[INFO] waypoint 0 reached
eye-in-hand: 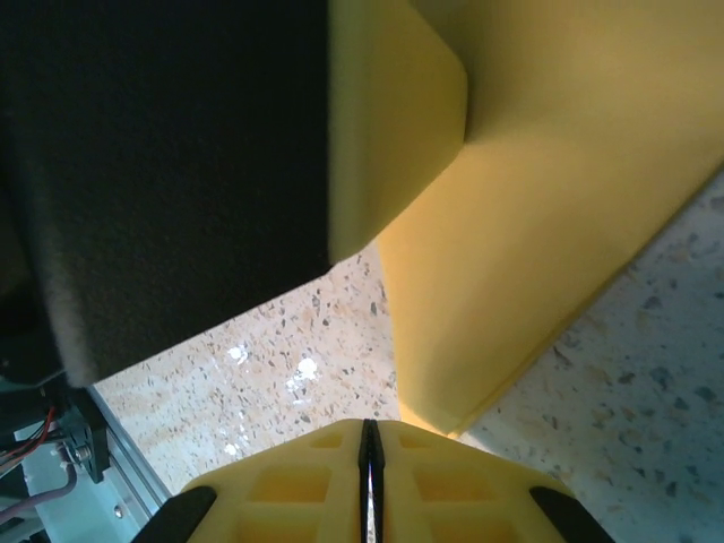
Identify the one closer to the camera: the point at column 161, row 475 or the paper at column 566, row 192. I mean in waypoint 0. paper at column 566, row 192
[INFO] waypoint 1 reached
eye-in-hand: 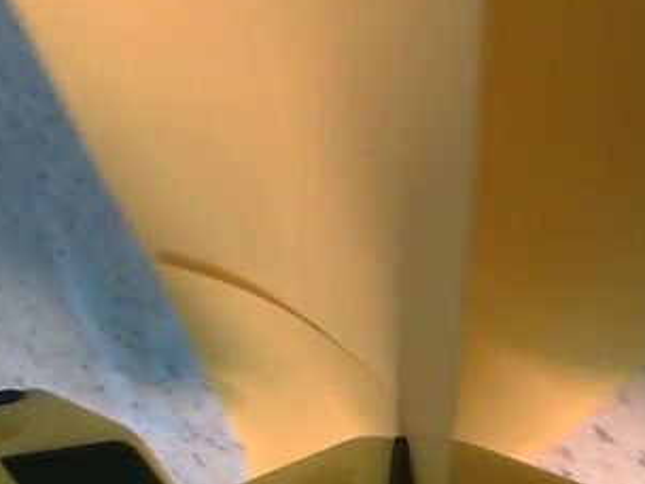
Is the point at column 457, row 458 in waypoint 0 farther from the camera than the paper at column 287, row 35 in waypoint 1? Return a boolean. false
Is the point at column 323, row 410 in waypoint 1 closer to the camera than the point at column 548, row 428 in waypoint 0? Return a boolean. false
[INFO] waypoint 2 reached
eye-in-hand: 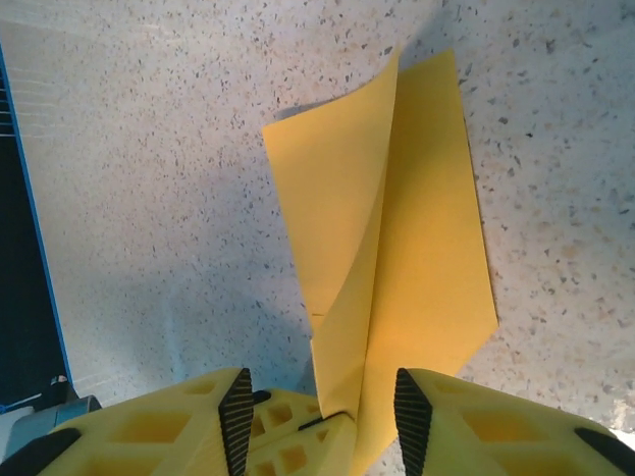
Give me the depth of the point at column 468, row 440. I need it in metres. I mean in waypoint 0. 0.098
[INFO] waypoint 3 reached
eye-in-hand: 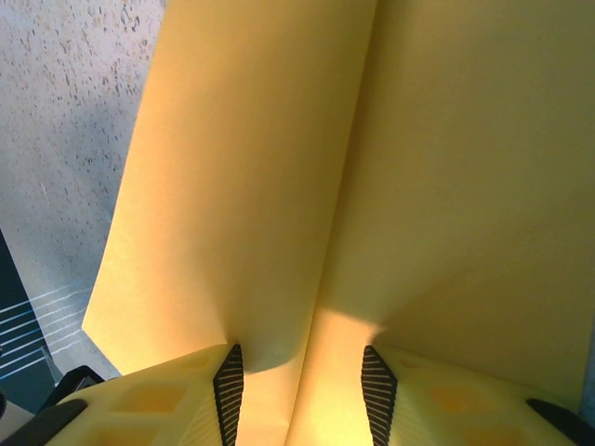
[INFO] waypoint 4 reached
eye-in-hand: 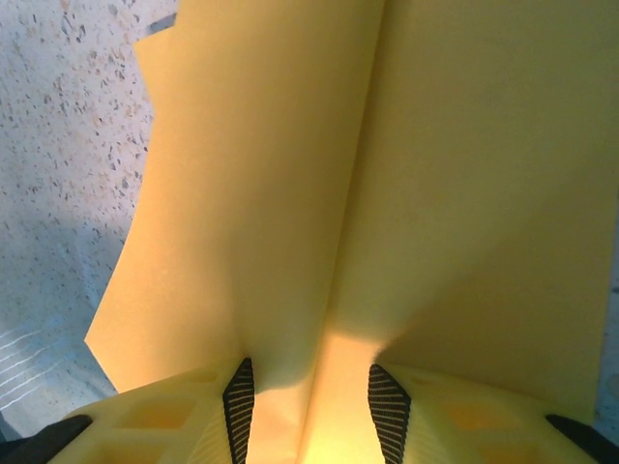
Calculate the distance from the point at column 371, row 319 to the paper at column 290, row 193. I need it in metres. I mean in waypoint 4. 0.033
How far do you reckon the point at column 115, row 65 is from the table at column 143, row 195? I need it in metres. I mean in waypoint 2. 0.107
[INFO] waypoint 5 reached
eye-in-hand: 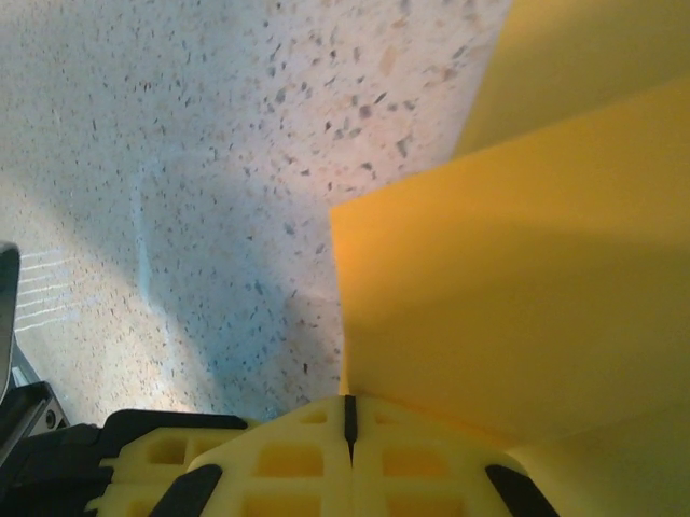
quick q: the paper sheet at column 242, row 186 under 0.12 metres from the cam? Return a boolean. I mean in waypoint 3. true
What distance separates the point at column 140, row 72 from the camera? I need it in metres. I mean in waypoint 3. 0.125
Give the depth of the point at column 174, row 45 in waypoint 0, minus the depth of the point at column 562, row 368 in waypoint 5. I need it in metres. -0.035
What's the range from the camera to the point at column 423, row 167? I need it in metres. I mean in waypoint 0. 0.068
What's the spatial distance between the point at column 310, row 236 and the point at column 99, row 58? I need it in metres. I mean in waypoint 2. 0.282
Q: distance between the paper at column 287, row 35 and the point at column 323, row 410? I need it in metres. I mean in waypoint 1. 0.070
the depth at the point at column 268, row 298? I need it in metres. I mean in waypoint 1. 0.152
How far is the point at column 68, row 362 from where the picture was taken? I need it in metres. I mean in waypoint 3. 0.483
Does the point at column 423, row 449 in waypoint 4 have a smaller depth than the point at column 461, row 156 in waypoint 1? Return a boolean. true
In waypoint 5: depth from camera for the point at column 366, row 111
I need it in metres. 0.092
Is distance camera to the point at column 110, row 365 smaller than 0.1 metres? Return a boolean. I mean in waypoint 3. false
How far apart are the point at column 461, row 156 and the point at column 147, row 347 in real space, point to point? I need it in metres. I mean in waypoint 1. 0.121
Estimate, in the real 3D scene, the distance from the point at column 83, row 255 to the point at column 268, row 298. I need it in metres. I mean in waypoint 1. 0.073
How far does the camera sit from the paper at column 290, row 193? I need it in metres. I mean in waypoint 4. 0.083
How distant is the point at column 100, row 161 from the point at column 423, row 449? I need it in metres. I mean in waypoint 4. 0.128
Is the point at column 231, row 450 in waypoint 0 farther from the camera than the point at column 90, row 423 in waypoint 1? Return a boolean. true
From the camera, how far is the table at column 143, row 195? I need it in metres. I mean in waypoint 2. 0.324
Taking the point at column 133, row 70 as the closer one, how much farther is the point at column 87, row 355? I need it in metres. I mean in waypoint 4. 0.114
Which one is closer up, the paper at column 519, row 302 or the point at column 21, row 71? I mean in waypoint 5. paper at column 519, row 302
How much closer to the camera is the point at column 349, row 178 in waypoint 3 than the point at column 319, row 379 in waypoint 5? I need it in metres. 0.045
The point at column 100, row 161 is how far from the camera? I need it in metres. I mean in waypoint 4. 0.129
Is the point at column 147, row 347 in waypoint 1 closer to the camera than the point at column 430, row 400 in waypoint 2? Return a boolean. false
